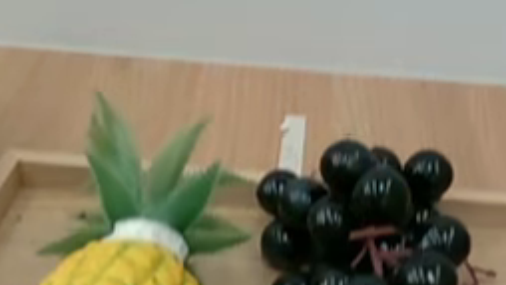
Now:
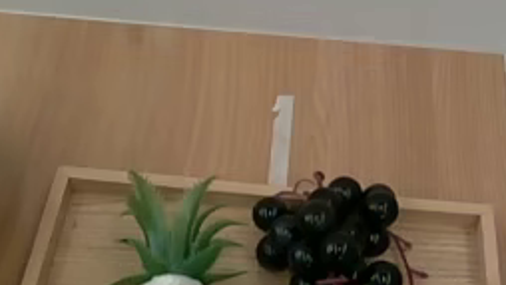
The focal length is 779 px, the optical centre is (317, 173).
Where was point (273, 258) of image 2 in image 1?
[286, 246]
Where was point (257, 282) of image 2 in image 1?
[262, 276]
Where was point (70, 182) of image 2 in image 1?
[20, 166]
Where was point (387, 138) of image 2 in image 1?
hidden
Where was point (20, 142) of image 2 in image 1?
out of view
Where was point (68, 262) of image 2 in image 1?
[2, 257]
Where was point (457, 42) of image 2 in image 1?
[492, 76]
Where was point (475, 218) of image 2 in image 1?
out of view
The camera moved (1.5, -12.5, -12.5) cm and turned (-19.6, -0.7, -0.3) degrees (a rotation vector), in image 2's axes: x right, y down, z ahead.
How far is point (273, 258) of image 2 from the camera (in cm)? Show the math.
In image 1: (286, 246)
Lens distortion: small
Corrected for the turn = (286, 246) rotated by (19.6, 0.7, 0.3) degrees = (295, -25)
Disparity in y = -25 - 258 = -283 px
Pixels from centre = -25 - 173 = -198 px
Depth = (focal length * move down - pixels from centre * move ahead) / disparity = (779 * (-12.5) - (-198) * (-12.5)) / (-283) = (-9737.5 - 2475) / (-283) = -12212.5 / (-283) = 43.2 cm
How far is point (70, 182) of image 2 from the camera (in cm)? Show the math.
In image 1: (20, 166)
Lens distortion: small
Corrected for the turn = (20, 166) rotated by (19.6, 0.7, 0.3) degrees = (13, -113)
Disparity in y = -113 - 182 = -295 px
Pixels from centre = -113 - 173 = -286 px
Depth = (focal length * move down - pixels from centre * move ahead) / disparity = (779 * (-12.5) - (-286) * (-12.5)) / (-295) = (-9737.5 - 3575) / (-295) = -13312.5 / (-295) = 45.1 cm
